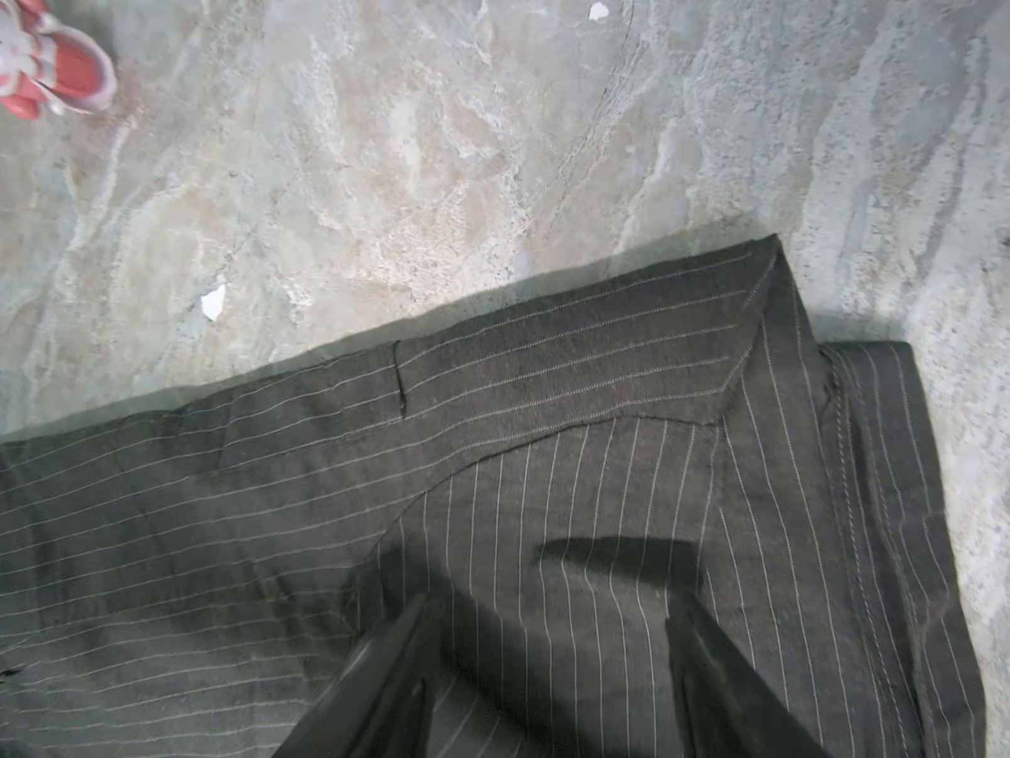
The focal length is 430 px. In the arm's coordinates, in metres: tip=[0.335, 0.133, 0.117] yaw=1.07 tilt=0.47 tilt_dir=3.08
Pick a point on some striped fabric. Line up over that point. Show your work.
Striped fabric: at (624, 443)
Where the gripper would land: (590, 478)
Gap right in the picture ~ 0.016 m
Gap up in the picture ~ 0.015 m
Picture right, in the arm's axes = (cos(yaw), sin(yaw)) = (cos(1.07), sin(1.07)) = (0.480, 0.877)
Picture up, in the arm's axes = (-sin(yaw), cos(yaw)) = (-0.877, 0.480)
Move = gap right * picture right + gap up * picture up = 0.016 * (0.480, 0.877) + 0.015 * (-0.877, 0.480) = (-0.005, 0.021) m
New position = tip + move = (0.335, 0.133) + (-0.005, 0.021) = (0.330, 0.154) m
Distance to move = sqrt((-0.005)**2 + 0.021**2) = 0.022 m
Lined up already (within 0.02 m)? 0.022 >= 0.02, so no
